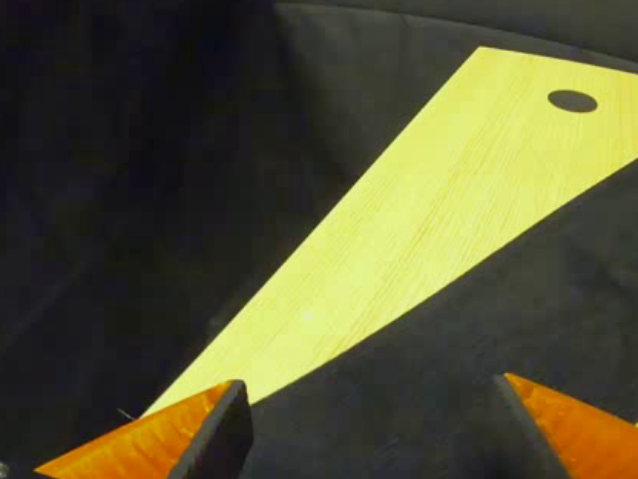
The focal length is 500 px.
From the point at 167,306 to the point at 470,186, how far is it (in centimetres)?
47.5

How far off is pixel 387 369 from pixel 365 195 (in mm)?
144

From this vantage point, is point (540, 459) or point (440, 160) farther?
point (440, 160)

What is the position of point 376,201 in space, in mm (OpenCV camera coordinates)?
(37, -27, 308)

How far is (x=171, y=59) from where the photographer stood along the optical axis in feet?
1.763

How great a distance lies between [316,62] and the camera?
2.675 feet

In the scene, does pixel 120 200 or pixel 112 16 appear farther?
pixel 120 200

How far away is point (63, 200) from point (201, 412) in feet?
1.291

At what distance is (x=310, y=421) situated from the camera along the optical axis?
0.191 meters

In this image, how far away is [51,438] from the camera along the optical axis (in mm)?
455

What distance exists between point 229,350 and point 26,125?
313mm

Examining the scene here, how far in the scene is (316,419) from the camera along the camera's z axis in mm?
191

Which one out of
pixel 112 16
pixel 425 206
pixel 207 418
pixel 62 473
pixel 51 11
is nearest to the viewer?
pixel 62 473

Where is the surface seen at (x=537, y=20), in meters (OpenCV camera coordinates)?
(0.327, -0.371, 0.610)

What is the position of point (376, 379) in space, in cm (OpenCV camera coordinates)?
(2.4, 7.1, 20.5)

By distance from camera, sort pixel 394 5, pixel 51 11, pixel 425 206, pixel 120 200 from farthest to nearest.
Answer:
pixel 394 5 → pixel 120 200 → pixel 51 11 → pixel 425 206

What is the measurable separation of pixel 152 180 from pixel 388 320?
427 mm

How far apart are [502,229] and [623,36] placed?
543 millimetres

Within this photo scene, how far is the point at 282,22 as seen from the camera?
78.0 cm

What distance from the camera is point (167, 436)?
0.358 feet

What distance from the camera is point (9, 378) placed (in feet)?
1.320

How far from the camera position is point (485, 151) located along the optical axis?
34.8 cm

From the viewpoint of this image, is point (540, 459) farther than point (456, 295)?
No
